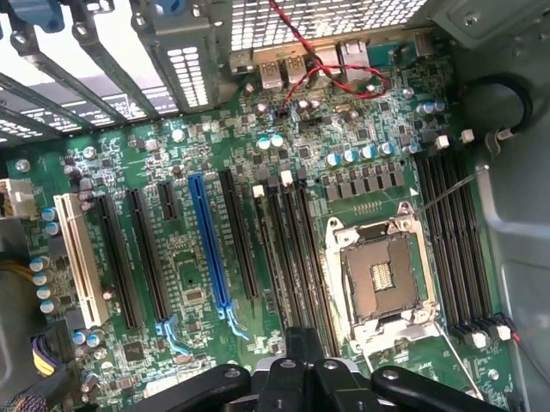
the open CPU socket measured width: 8 cm
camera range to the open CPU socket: 25 cm
